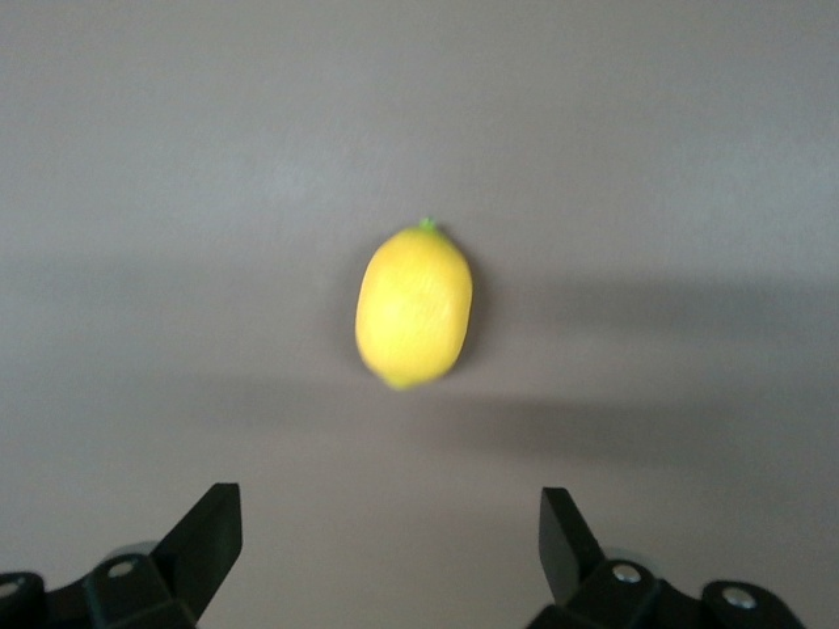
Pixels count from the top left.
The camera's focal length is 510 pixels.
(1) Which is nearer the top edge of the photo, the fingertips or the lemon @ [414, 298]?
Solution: The lemon @ [414, 298] is nearer the top of the photo than the fingertips.
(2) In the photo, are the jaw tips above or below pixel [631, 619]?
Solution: In the photo, the jaw tips are above pixel [631, 619].
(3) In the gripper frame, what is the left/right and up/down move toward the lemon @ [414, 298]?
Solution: Shift 0.6 cm right and 6.5 cm up.
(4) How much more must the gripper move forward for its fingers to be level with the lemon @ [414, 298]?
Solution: 10.4 cm more.
